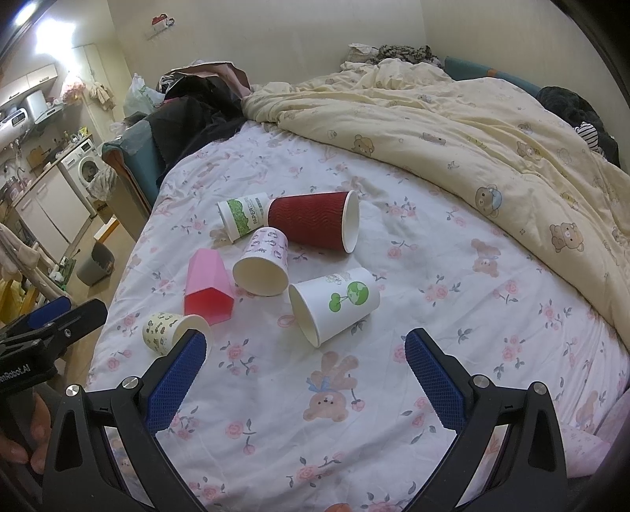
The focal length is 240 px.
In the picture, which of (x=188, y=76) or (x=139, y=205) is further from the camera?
(x=188, y=76)

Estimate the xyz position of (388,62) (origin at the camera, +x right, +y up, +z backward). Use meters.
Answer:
(0.423, 1.023, -0.869)

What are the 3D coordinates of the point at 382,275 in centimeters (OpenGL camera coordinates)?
(10.1, -1.7, -30.9)

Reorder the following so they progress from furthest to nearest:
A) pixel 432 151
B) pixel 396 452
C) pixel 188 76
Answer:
pixel 188 76, pixel 432 151, pixel 396 452

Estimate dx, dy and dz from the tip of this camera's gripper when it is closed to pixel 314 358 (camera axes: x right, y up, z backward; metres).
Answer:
(0.008, -0.069, -0.121)

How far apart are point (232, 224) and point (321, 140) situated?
0.36 meters

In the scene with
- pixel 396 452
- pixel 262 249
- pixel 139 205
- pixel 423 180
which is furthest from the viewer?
pixel 139 205

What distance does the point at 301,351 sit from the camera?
259 millimetres

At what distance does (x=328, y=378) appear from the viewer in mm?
233

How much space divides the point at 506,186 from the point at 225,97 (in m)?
1.18

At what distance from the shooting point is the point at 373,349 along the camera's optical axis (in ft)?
0.81

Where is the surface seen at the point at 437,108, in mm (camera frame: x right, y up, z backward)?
(413, 481, -561)

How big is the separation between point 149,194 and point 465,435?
0.72 m

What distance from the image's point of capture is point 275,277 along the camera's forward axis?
295mm

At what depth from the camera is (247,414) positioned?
21.6 centimetres

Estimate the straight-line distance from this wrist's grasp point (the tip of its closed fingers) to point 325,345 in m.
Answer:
0.14

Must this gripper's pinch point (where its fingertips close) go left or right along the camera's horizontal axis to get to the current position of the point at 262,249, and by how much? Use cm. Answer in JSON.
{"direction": "left", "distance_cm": 5.3}

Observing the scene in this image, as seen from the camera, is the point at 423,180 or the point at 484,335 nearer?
the point at 484,335

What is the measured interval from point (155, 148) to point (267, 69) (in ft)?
3.62

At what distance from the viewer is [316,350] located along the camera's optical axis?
25.6cm

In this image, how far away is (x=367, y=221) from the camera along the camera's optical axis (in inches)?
14.82

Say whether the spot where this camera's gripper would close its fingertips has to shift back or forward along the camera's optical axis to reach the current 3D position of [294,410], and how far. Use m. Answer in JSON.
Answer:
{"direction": "forward", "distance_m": 0.084}

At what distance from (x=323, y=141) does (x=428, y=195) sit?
0.32 metres

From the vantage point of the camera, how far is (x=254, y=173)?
0.53 m

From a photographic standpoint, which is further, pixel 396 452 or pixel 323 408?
pixel 323 408

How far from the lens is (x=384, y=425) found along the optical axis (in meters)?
0.18

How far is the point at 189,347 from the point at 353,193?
0.927ft
